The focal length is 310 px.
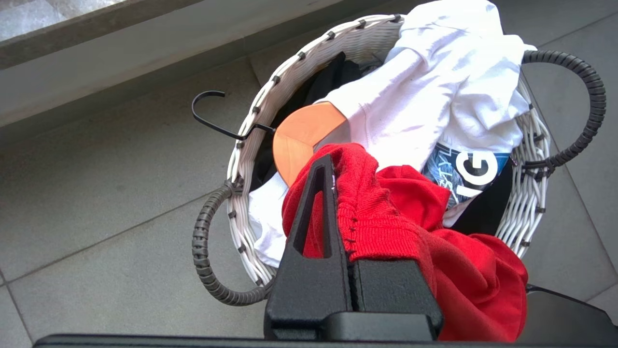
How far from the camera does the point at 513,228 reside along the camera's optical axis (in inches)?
14.49

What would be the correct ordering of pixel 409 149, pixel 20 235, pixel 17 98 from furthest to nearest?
pixel 20 235
pixel 17 98
pixel 409 149

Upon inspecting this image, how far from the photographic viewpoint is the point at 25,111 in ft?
1.662

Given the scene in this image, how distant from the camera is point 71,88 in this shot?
50.0 centimetres

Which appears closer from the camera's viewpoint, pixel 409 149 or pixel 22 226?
pixel 409 149

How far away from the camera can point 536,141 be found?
365 millimetres

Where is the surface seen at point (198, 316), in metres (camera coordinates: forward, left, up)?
(0.634, 0.222, -0.282)

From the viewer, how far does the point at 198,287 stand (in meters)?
0.635

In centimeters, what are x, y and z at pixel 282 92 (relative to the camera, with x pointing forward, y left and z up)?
(35.9, 3.0, 9.8)

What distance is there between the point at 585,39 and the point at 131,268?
3.887 feet

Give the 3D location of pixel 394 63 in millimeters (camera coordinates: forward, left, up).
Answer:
(344, -95, 126)

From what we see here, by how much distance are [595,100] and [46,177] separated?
852mm

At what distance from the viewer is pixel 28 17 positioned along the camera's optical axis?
36.6 cm

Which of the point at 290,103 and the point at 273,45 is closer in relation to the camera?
the point at 290,103

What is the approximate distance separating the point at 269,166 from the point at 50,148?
1.704ft

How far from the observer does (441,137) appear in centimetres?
37.2

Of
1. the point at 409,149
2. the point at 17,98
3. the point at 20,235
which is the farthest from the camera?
the point at 20,235

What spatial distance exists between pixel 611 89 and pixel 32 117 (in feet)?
4.133

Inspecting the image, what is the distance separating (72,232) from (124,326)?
0.210m

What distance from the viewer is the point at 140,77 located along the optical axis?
56.0 centimetres

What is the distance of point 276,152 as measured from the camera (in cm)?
34.0

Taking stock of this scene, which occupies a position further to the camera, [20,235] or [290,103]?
[20,235]

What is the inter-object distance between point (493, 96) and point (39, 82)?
0.598 metres
